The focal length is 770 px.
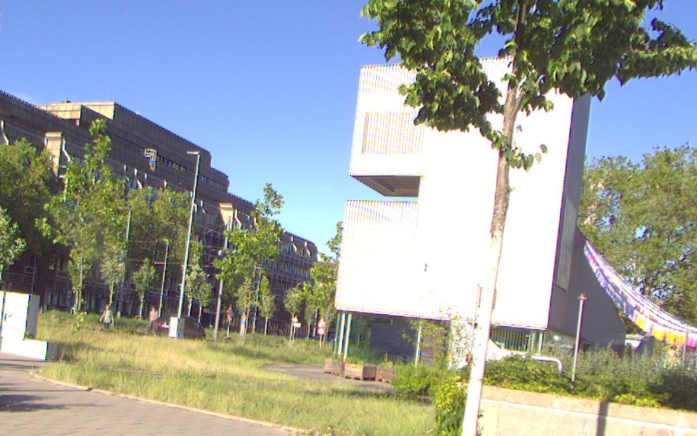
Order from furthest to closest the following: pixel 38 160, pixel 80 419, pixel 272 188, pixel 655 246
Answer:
pixel 38 160 > pixel 655 246 > pixel 272 188 > pixel 80 419

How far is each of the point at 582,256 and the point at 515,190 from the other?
34886mm

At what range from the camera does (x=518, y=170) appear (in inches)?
217

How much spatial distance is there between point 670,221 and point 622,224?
15.1 ft

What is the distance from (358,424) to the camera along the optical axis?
32.9 feet

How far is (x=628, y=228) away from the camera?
2827 inches

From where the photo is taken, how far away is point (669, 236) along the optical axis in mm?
70515

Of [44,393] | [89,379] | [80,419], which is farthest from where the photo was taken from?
[89,379]

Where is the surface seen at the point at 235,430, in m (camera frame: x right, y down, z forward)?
(-1.39, 2.50, 9.20)

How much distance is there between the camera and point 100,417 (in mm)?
8789

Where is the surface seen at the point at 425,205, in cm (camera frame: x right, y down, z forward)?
(325, -41, 3511)

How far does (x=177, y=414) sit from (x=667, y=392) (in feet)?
27.2

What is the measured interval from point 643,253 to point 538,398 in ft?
211

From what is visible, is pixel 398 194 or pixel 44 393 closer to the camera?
pixel 44 393

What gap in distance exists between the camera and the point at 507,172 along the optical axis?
18.1 ft

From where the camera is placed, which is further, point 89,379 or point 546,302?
point 546,302

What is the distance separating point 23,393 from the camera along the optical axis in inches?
399

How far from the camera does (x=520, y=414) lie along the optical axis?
879cm

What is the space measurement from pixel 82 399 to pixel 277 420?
2761mm

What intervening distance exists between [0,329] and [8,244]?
24660 mm

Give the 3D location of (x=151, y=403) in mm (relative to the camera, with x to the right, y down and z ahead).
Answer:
(-2831, 2548, 10710)

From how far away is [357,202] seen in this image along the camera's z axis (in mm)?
36369

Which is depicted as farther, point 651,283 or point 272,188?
point 651,283
